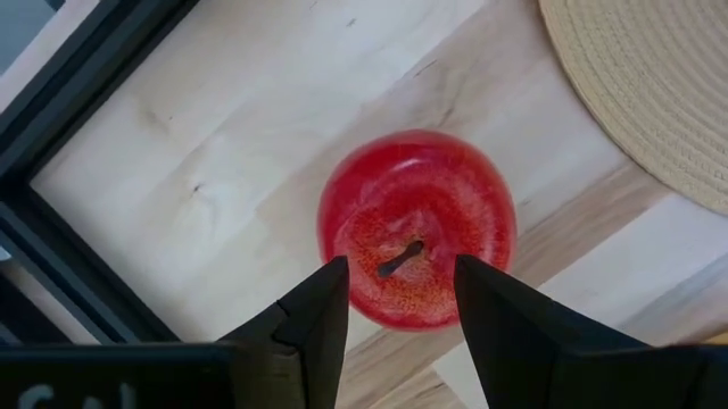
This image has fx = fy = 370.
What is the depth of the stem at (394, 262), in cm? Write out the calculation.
Physical span ~ 1.9 cm
Endpoints: (378, 274), (423, 243)
Apparent span = sqrt((423 - 378)**2 + (274 - 243)**2) = 55 px
Distance from the camera = focal length * physical span / apparent span = 370 * 1.9 / 55 = 12.8 cm
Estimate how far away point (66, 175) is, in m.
0.206
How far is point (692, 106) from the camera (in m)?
0.174
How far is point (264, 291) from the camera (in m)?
0.209
